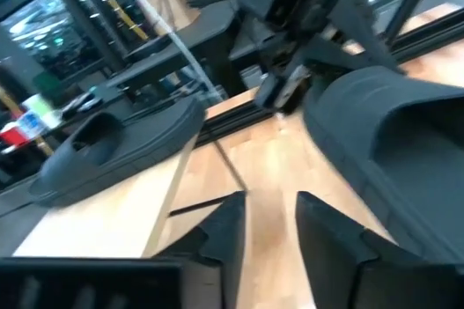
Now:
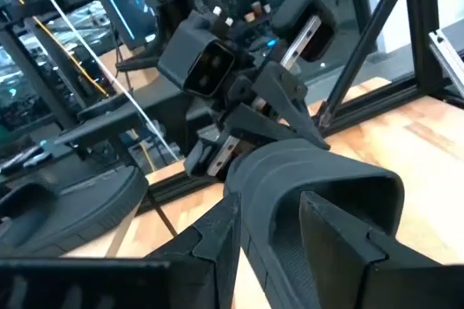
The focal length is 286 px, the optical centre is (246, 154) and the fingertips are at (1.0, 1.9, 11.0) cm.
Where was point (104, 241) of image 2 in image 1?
[172, 163]
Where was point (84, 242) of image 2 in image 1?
[155, 162]
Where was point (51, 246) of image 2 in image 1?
[127, 165]
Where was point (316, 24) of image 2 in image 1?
out of view
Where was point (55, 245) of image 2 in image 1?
[131, 164]
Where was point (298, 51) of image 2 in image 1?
out of view
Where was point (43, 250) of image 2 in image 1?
[120, 169]
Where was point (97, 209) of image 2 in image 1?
[162, 133]
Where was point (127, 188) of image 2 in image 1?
[189, 114]
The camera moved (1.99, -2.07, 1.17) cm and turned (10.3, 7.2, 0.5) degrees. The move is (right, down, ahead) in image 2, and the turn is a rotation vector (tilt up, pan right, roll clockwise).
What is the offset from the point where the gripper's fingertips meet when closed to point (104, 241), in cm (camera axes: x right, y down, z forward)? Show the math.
Same point in image 1: (172, 163)
Lens distortion: small
Corrected for the turn = (172, 163) rotated by (-10.3, -7.2, -0.5) degrees = (130, 218)
Parallax in x = 130 - 104 = 26 px
Pixels from centre = 130 - 246 = -116 px
Depth = (focal length · move right - pixels from centre · move ahead) / parallax = (286 · 1.99 - (-116) · 1.17) / 26 = (569.14 - (-135.72)) / 26 = 704.86 / 26 = 27.1 cm
Right of the camera ≈ -13.6 cm
Down from the camera ≈ 8.4 cm
From the fingertips = (right, down, depth) - fingertips = (-13.6, 8.4, 27.1) - (1.0, 1.9, 11.0) = (-14.6, 6.5, 16.1) cm
Would the fingertips close on that exact spot? no
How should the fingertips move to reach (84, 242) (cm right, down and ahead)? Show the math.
Same point in image 1: (155, 162)
Lens distortion: small
Corrected for the turn = (155, 162) rotated by (-10.3, -7.2, -0.5) degrees = (111, 217)
Parallax in x = 111 - 84 = 27 px
Pixels from centre = 111 - 246 = -135 px
Depth = (focal length · move right - pixels from centre · move ahead) / parallax = (286 · 1.99 - (-135) · 1.17) / 27 = (569.14 - (-157.95)) / 27 = 727.09 / 27 = 26.9 cm
Right of the camera ≈ -15.5 cm
Down from the camera ≈ 8.4 cm
From the fingertips = (right, down, depth) - fingertips = (-15.5, 8.4, 26.9) - (1.0, 1.9, 11.0) = (-16.5, 6.5, 15.9) cm
Would the fingertips close on that exact spot? no
